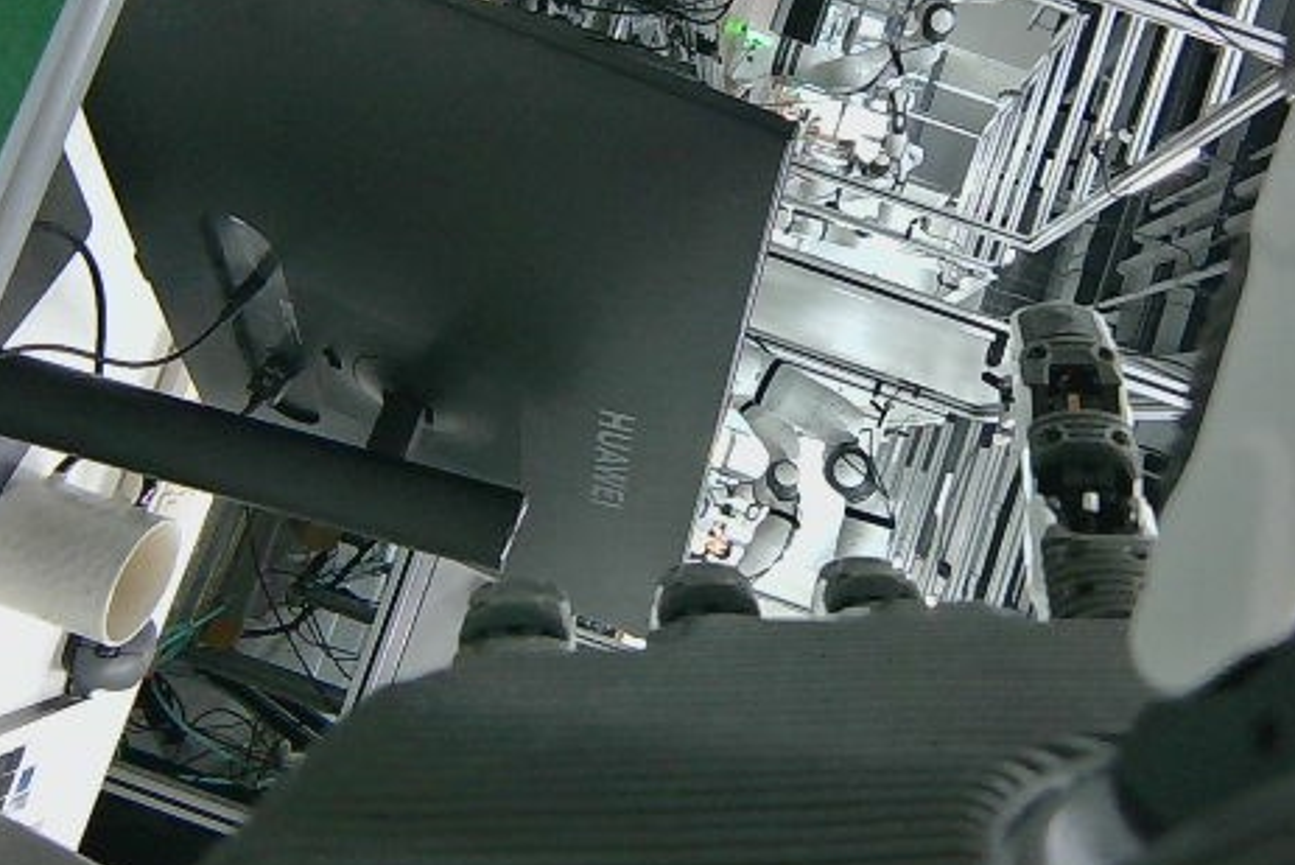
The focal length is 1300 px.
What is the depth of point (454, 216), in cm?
55.2
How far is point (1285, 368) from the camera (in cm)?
7.7
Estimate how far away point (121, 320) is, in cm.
81.8
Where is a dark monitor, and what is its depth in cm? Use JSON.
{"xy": [510, 219], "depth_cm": 54.2}
